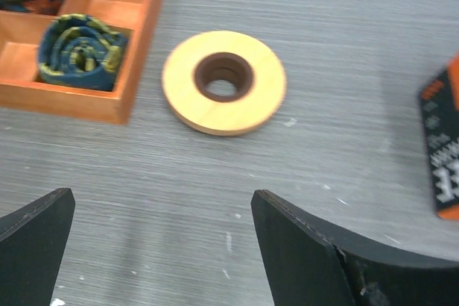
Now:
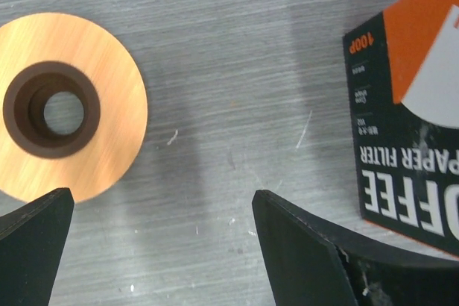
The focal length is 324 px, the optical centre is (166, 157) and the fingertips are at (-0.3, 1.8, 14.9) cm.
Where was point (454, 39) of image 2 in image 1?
out of view
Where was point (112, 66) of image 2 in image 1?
[267, 64]
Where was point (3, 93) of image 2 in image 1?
[197, 61]
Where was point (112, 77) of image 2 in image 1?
[265, 69]
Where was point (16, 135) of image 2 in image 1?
[197, 84]
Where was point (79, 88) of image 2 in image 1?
[242, 72]
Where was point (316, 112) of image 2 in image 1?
[398, 133]
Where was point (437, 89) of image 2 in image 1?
out of view
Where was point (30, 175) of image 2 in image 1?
[199, 106]
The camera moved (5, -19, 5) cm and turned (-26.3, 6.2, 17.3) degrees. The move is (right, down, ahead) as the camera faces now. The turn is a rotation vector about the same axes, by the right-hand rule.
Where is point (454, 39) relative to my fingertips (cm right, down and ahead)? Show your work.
Match in image 1: out of view, so can't triangulate
Depth by eye ≈ 13.7 cm
Right of the camera ≈ 12.4 cm
Down from the camera ≈ -5.1 cm
Offset = (right, down, depth) − fingertips = (12.4, -5.1, 13.7) − (-0.3, 1.8, 14.9) = (12.7, -6.9, -1.2) cm
Between the fingers? no
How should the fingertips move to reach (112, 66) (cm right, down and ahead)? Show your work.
Match in image 1: (267, 64)
Lens distortion: small
With the camera's turn undone = (267, 64) rotated by (26.3, -6.2, -17.3) degrees = (187, -162)
Disparity in y = -162 − 66 = -228 px
Pixels from centre = -162 − 157 = -319 px
Depth = (focal length × move down − pixels from centre × move ahead) / disparity = (324 × (-19) − (-319) × 5) / (-228) = (-6156 − (-1595)) / (-228) = -4561 / (-228) = 20.0 cm
Right of the camera = (x − centre x) × depth / focal length = (112 − 166) × 20.0 / 324 = -3.3 cm
Down from the camera = (y − centre y) × depth / focal length = (66 − 157) × 20.0 / 324 = -5.6 cm
Offset = (right, down, depth) − fingertips = (-3.3, -5.6, 20.0) − (-0.3, 1.8, 14.9) = (-3.0, -7.4, 5.1) cm
Between the fingers? no
